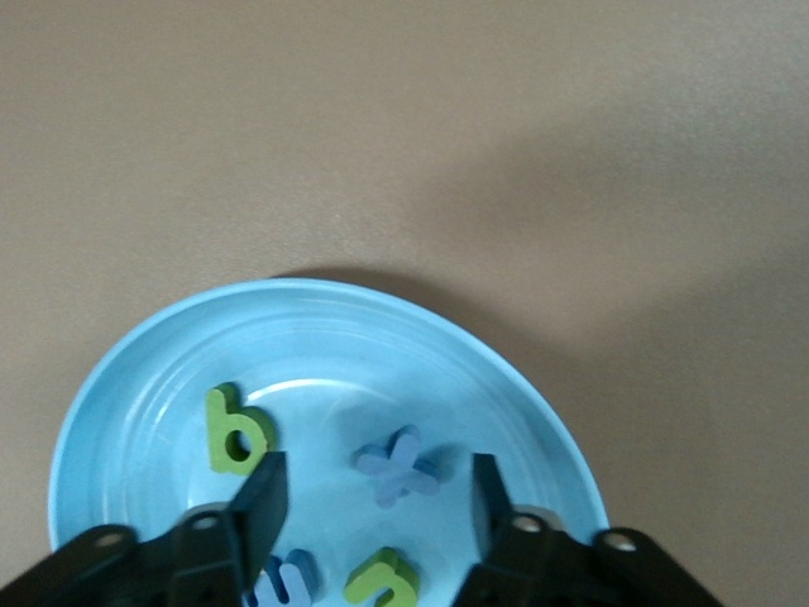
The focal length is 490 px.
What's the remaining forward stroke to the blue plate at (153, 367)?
That'd be 16 mm.
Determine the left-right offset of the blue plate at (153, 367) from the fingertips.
From here, 82 mm left.
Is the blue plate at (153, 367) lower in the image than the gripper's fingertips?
No.
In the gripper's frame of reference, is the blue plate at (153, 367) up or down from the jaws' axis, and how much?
It's 40 mm up in the gripper's frame.
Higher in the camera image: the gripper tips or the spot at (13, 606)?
In the camera image, the gripper tips appear higher than the spot at (13, 606).
